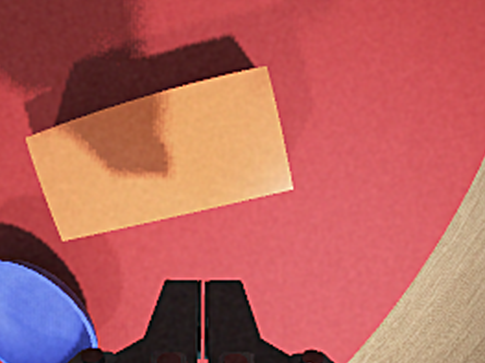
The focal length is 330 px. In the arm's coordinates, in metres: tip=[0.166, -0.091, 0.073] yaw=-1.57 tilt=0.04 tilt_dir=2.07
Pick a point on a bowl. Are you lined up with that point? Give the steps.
Bowl: at (26, 316)
Spot straight below the gripper: (210, 205)
Error right in the image ≈ -0.123 m
Error up in the image ≈ -0.082 m
Image right, in the arm's axes = (cos(yaw), sin(yaw)) = (cos(-1.57), sin(-1.57)) = (0.001, -1.000)
Image up, in the arm's axes = (-sin(yaw), cos(yaw)) = (1.000, 0.001)
Move = error right * image right + error up * image up = -0.123 * (0.001, -1.000) + (-0.082) * (1.000, 0.001) = (-0.082, 0.123) m
New position = tip + move = (0.166, -0.091) + (-0.082, 0.123) = (0.084, 0.032) m
Distance to move = sqrt((-0.082)^2 + 0.123^2) = 0.148 m
Lined up (within 0.02 m)? 0.148 >= 0.02, so no
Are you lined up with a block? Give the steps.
Block: at (163, 155)
Spot straight below the gripper: (210, 205)
Error right in the image ≈ -0.019 m
Error up in the image ≈ 0.031 m
Image right, in the arm's axes = (cos(yaw), sin(yaw)) = (cos(-1.57), sin(-1.57)) = (0.001, -1.000)
Image up, in the arm's axes = (-sin(yaw), cos(yaw)) = (1.000, 0.001)
Move = error right * image right + error up * image up = -0.019 * (0.001, -1.000) + 0.031 * (1.000, 0.001) = (0.031, 0.019) m
New position = tip + move = (0.166, -0.091) + (0.031, 0.019) = (0.197, -0.072) m
Distance to move = sqrt(0.031^2 + 0.019^2) = 0.036 m
Lined up (within 0.02 m)? 0.036 >= 0.02, so no
